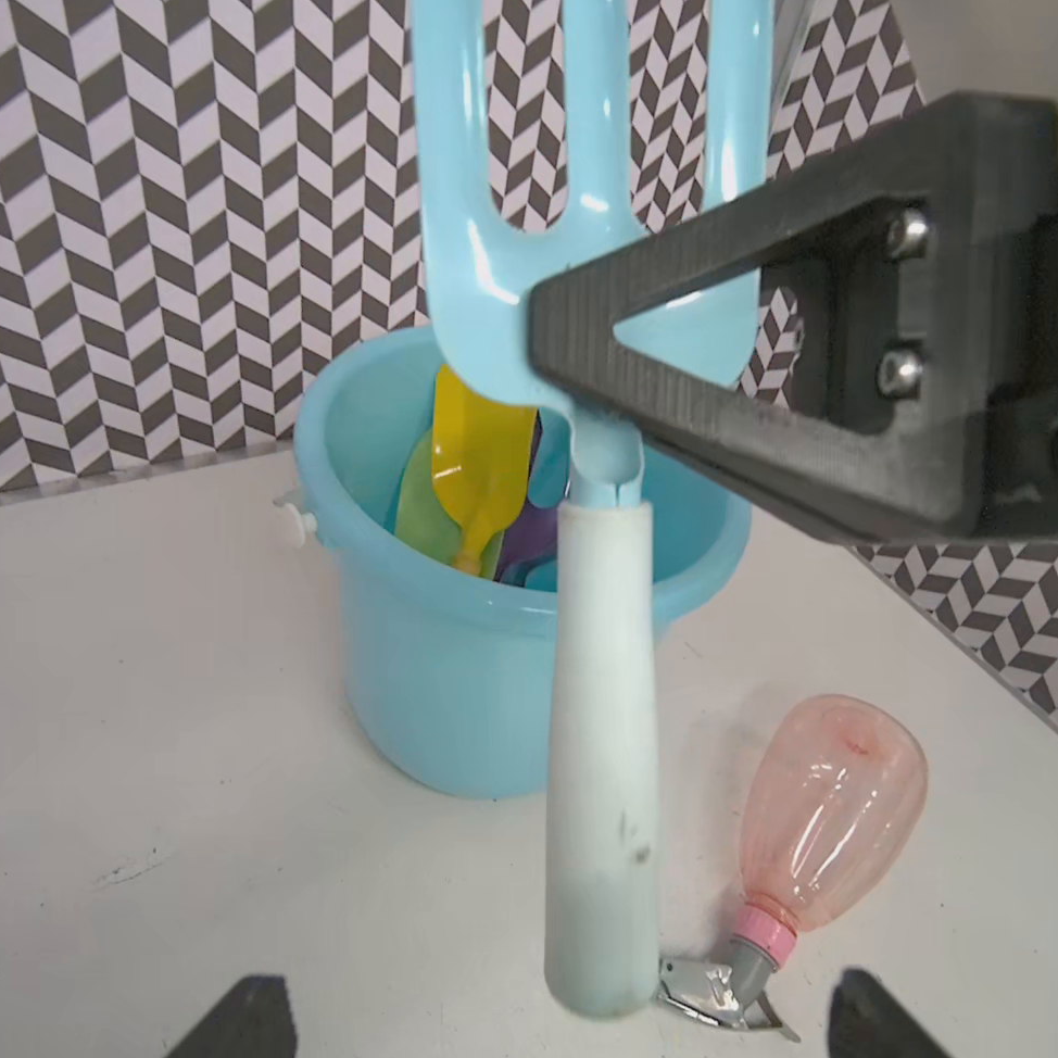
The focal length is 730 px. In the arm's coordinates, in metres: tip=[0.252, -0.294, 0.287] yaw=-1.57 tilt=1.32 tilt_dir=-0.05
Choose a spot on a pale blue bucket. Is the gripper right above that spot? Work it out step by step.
Pale blue bucket: at (446, 634)
Where the gripper would land: below the picture
Gap right in the picture ≈ 0.000 m
Gap up in the picture ≈ 0.183 m
Picture right, in the arm's axes = (cos(yaw), sin(yaw)) = (cos(-1.57), sin(-1.57)) = (0.001, -1.000)
Picture up, in the arm's axes = (-sin(yaw), cos(yaw)) = (1.000, 0.001)
Move = gap right * picture right + gap up * picture up = 0.000 * (0.001, -1.000) + 0.183 * (1.000, 0.001) = (0.183, 0.000) m
New position = tip + move = (0.252, -0.294) + (0.183, 0.000) = (0.435, -0.294) m
Length of the move = sqrt(0.183^2 + 0.000^2) = 0.183 m
Lined up (within 0.02 m)? 0.183 >= 0.02, so no
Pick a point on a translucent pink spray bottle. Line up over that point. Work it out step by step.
Translucent pink spray bottle: at (838, 797)
Where the gripper would land: below the picture
Gap right in the picture ≈ 0.224 m
Gap up in the picture ≈ 0.182 m
Picture right, in the arm's axes = (cos(yaw), sin(yaw)) = (cos(-1.57), sin(-1.57)) = (0.001, -1.000)
Picture up, in the arm's axes = (-sin(yaw), cos(yaw)) = (1.000, 0.001)
Move = gap right * picture right + gap up * picture up = 0.224 * (0.001, -1.000) + 0.182 * (1.000, 0.001) = (0.182, -0.224) m
New position = tip + move = (0.252, -0.294) + (0.182, -0.224) = (0.434, -0.518) m
Length of the move = sqrt(0.182^2 + (-0.224)^2) = 0.289 m
Already lined up (within 0.02 m)? 0.289 >= 0.02, so no
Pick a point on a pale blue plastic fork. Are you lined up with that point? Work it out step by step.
Pale blue plastic fork: at (490, 264)
Where the gripper would land: below the picture
Gap right in the picture ≈ -0.013 m
Gap up in the picture ≈ 0.101 m
Picture right, in the arm's axes = (cos(yaw), sin(yaw)) = (cos(-1.57), sin(-1.57)) = (0.001, -1.000)
Picture up, in the arm's axes = (-sin(yaw), cos(yaw)) = (1.000, 0.001)
Move = gap right * picture right + gap up * picture up = -0.013 * (0.001, -1.000) + 0.101 * (1.000, 0.001) = (0.101, 0.013) m
New position = tip + move = (0.252, -0.294) + (0.101, 0.013) = (0.353, -0.281) m
Length of the move = sqrt(0.101^2 + 0.013^2) = 0.102 m
Lined up (within 0.02 m)? 0.102 >= 0.02, so no
